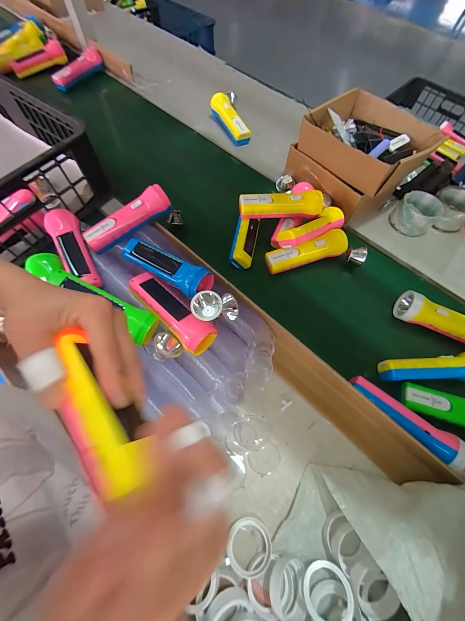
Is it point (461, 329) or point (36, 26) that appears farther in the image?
point (36, 26)

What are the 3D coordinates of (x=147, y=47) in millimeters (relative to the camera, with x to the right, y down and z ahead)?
(-310, -952, 912)

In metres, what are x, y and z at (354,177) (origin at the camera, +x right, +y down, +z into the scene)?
(0.237, -0.259, 0.488)

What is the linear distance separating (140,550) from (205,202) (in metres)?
0.63

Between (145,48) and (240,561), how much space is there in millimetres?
1439

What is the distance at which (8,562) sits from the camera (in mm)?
157

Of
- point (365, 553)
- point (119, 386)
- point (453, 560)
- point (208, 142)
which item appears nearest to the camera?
point (119, 386)

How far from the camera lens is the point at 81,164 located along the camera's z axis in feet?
1.54

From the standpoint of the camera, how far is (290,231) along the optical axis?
453mm

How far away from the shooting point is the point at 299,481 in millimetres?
347

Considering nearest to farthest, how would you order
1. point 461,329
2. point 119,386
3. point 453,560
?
point 119,386 → point 453,560 → point 461,329

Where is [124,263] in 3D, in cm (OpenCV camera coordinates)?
(-19.7, -8.5, 45.8)

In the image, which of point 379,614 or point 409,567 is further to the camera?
point 379,614

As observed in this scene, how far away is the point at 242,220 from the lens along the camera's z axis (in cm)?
49.6

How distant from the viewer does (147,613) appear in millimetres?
100

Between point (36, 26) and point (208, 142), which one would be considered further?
point (36, 26)

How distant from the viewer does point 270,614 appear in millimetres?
283

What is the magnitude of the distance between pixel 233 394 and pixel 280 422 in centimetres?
8.3

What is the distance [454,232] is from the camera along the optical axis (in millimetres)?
568

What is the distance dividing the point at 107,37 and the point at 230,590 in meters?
1.55

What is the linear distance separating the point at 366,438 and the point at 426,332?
0.22m

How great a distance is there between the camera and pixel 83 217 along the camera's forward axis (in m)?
0.54

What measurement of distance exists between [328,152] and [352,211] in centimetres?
12.5
